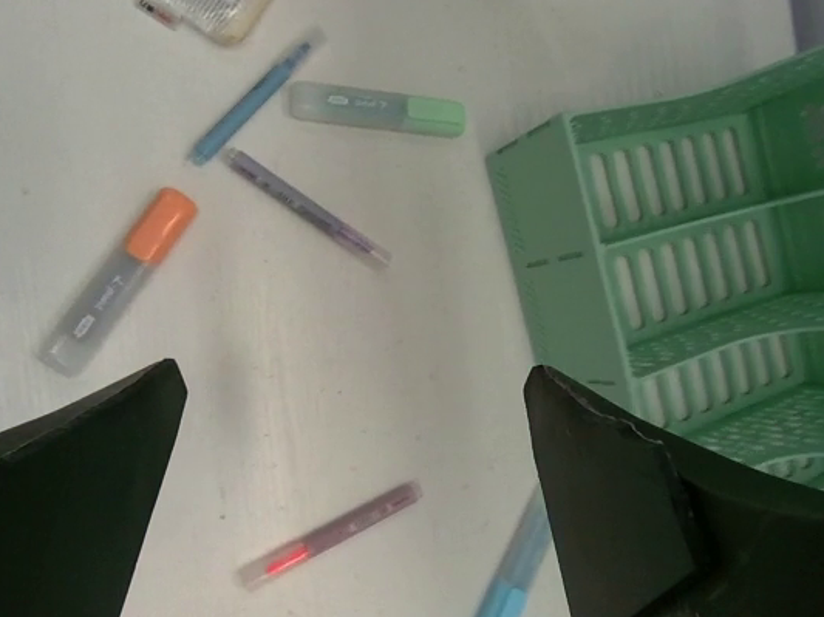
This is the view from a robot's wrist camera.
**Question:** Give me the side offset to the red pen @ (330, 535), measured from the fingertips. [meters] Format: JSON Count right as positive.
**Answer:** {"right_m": -0.024}

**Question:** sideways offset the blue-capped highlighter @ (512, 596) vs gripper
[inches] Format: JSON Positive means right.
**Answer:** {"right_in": 3.7}

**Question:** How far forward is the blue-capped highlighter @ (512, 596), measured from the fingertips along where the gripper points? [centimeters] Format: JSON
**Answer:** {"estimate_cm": 2.4}

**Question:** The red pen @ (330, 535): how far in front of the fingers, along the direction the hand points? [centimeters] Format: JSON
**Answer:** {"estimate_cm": 4.5}

